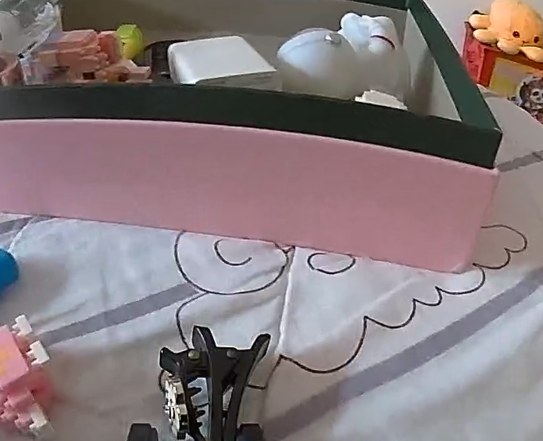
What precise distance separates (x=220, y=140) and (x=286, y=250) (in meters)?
0.046

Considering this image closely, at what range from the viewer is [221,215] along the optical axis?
6.86 inches

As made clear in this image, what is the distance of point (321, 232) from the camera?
17.2cm

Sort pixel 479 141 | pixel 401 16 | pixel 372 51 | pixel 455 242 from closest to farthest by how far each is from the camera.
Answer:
pixel 479 141
pixel 455 242
pixel 372 51
pixel 401 16

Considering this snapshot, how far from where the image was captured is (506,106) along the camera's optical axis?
29.9cm

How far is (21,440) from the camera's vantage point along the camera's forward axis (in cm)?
10.9

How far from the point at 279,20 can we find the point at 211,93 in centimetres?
22.7

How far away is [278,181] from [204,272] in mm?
39

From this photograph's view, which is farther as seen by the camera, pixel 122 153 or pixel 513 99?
pixel 513 99

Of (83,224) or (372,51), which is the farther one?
(372,51)

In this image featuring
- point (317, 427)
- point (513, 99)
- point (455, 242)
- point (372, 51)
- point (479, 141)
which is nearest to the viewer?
point (317, 427)

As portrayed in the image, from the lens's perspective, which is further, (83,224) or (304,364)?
(83,224)

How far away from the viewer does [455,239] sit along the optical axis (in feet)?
0.538

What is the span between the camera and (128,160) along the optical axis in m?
0.164

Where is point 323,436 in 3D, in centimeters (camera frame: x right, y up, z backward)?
(1.5, -5.5, -11.8)

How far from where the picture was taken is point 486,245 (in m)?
0.185

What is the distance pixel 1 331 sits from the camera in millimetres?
117

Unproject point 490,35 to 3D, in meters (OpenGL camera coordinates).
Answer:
(0.494, 0.429, -0.969)

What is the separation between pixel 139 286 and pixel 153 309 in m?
0.012

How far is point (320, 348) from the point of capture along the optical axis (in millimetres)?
141

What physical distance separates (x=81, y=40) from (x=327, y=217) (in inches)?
5.34

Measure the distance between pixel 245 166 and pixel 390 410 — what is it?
88 millimetres

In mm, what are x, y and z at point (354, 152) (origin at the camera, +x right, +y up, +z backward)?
(26, 21, -151)
